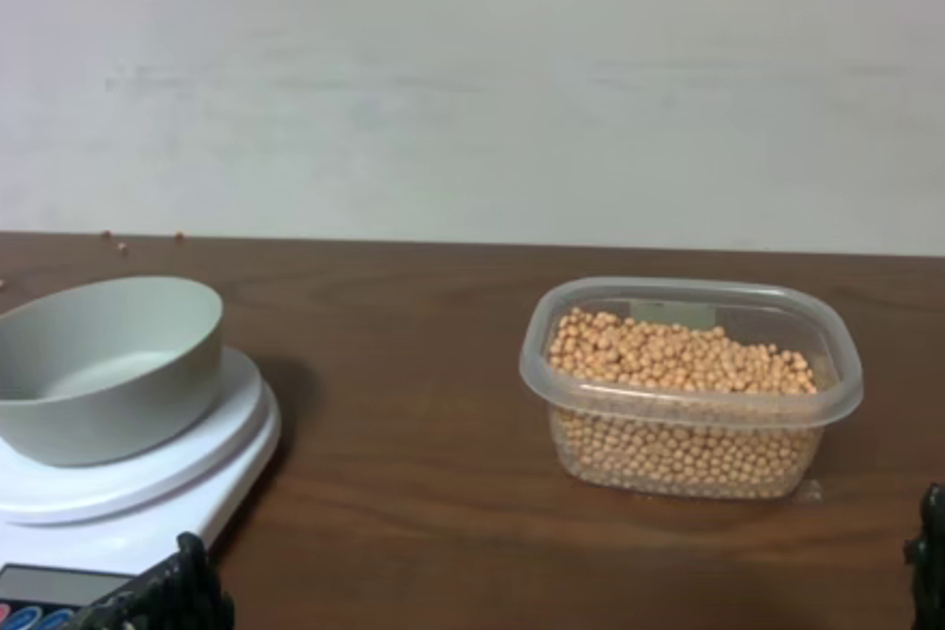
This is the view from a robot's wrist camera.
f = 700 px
The Euclidean distance from the gripper fingertips to the scale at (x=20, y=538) is 0.316 m.
The separation between the fingertips and the bowl at (x=82, y=373) measures 0.382 m.
